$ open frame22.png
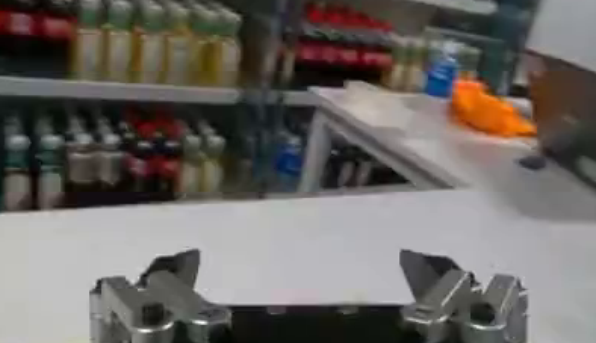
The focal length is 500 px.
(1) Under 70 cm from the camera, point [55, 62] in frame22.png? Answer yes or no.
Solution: no
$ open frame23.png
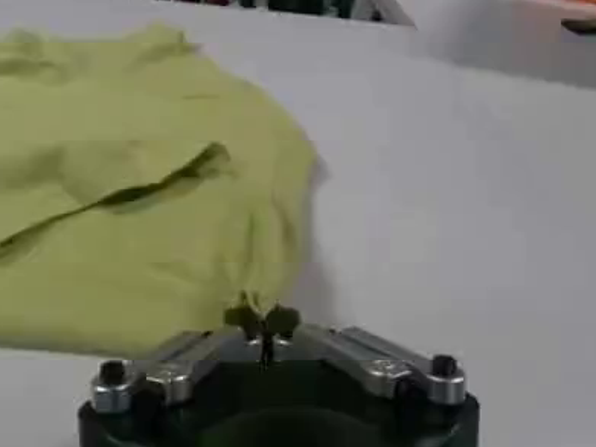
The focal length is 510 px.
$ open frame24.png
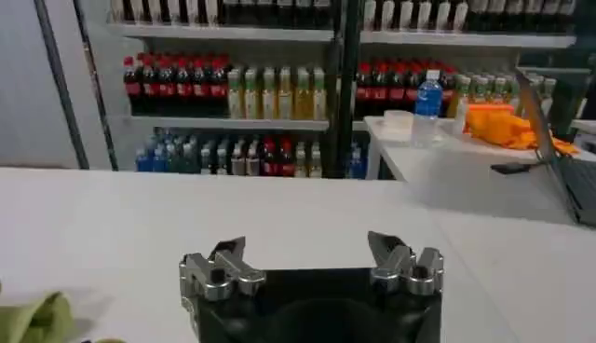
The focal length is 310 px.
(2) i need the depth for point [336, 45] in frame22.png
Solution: Maybe 149 cm.
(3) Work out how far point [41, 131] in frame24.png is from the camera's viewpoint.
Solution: It's 195 cm away.
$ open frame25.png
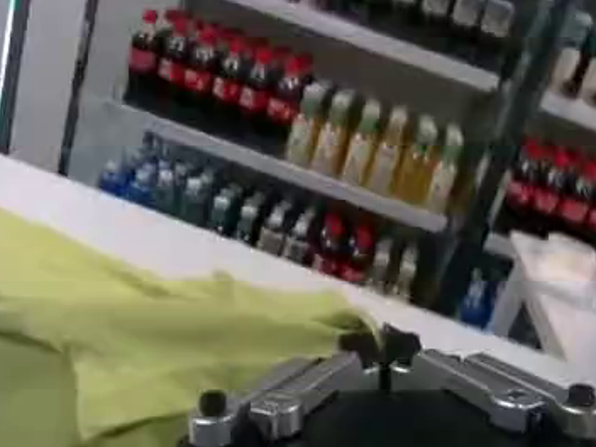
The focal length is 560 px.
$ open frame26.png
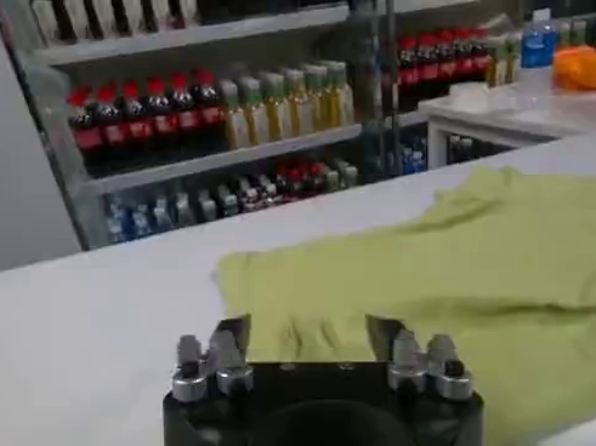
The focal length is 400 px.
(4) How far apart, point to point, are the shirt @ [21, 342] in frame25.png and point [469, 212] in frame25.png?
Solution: Close to 100 cm.
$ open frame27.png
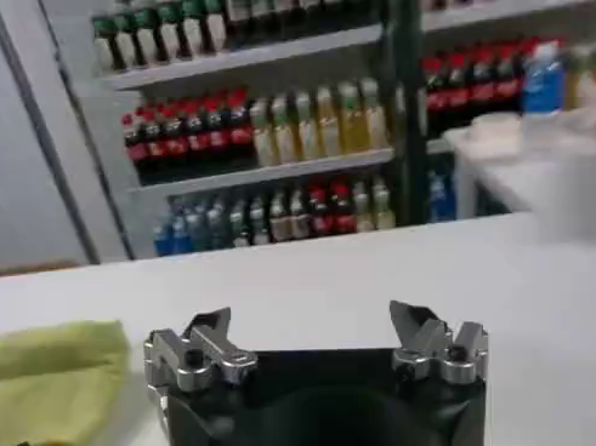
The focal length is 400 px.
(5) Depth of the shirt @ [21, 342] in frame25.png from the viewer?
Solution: Looks like 39 cm.
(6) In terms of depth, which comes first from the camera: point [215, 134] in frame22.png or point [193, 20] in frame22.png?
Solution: Point [193, 20] in frame22.png sits closer.
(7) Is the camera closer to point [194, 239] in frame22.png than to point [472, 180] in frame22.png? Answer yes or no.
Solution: yes
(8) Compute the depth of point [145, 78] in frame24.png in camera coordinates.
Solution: Around 127 cm.
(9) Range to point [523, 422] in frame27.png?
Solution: It's 28 cm away.
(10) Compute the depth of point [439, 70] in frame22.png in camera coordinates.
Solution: That's 103 cm.
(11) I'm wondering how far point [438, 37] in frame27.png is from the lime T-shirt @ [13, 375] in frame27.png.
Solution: Just about 146 cm.
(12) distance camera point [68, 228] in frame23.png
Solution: 26 cm from the camera.
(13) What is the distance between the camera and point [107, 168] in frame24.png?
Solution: Roughly 206 cm.
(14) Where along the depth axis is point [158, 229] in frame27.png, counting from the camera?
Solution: 144 cm.
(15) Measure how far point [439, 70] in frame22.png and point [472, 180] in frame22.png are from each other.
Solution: About 27 cm, straight-line.
